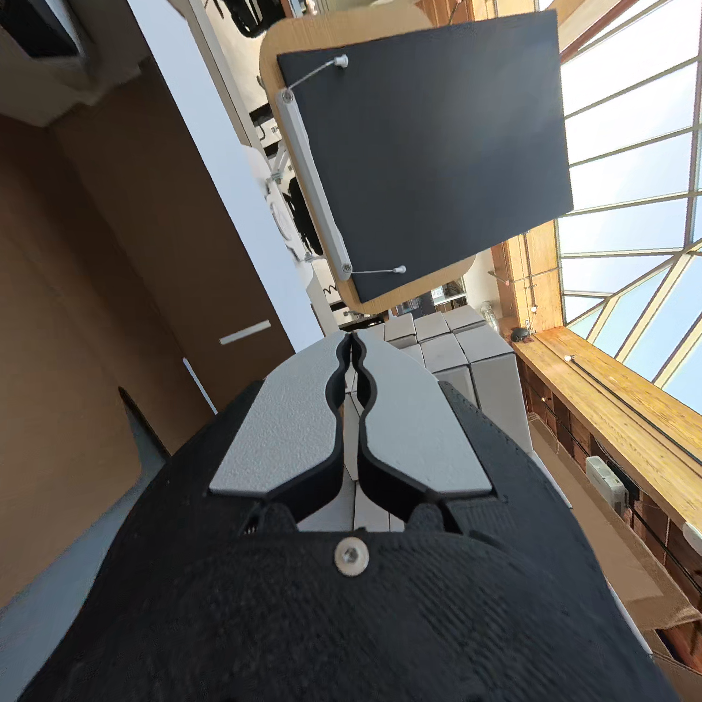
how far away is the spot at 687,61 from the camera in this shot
About 371.4 centimeters
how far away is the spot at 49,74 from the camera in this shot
About 12.7 centimeters
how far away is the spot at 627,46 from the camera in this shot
About 413.4 centimeters
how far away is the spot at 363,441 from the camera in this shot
About 7.5 centimeters
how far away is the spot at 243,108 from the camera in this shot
About 49.4 centimeters
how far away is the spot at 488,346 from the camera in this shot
About 38.6 centimeters
